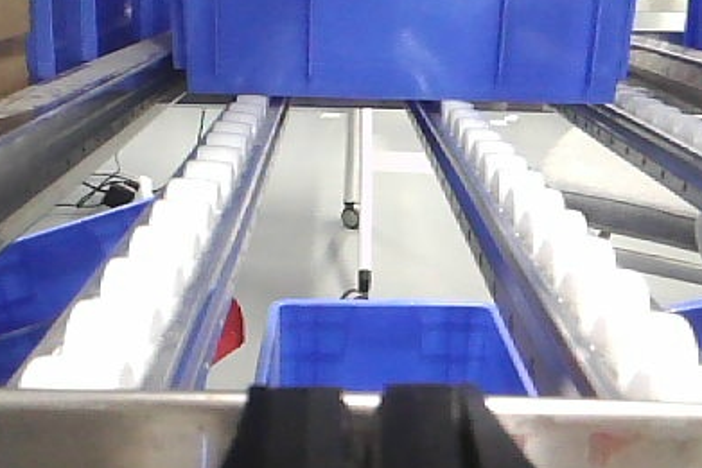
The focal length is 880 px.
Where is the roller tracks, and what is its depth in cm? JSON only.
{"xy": [519, 219], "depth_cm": 40.0}
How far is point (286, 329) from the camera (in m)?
1.116
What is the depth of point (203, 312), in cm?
31.6
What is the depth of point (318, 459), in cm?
9.1
